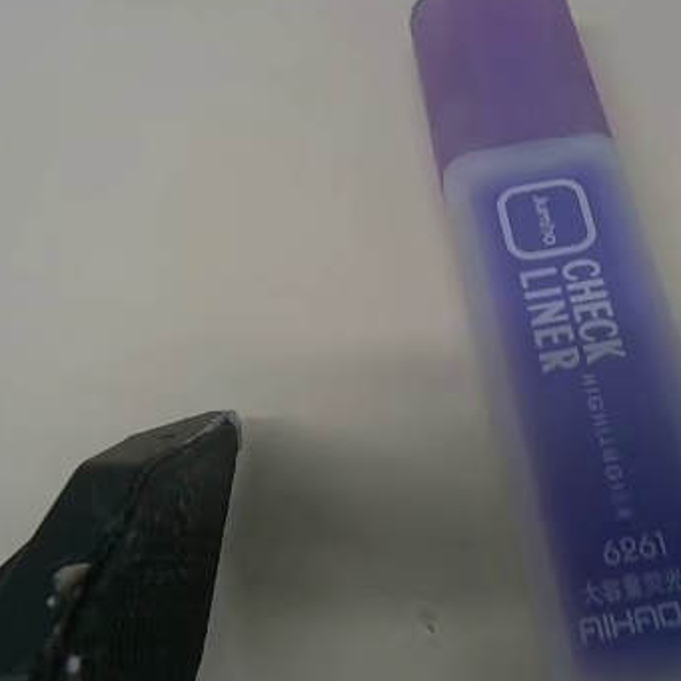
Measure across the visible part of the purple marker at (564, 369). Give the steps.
Actual size ≈ 2.4 cm
Edges: (489, 386), (676, 344)
Size in pixels = sqrt((676 - 489)^2 + (386 - 344)^2) = 192 px
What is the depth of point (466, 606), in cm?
10.4
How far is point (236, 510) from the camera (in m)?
0.11
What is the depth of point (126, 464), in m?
0.08
